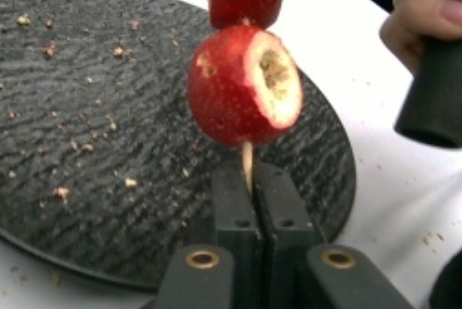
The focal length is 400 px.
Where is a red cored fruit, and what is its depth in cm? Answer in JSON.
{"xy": [245, 88], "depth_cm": 8.6}
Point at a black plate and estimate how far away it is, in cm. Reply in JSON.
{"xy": [8, 106], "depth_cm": 16.8}
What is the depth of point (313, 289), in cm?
6.8
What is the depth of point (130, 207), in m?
0.16
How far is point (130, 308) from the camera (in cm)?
14.1
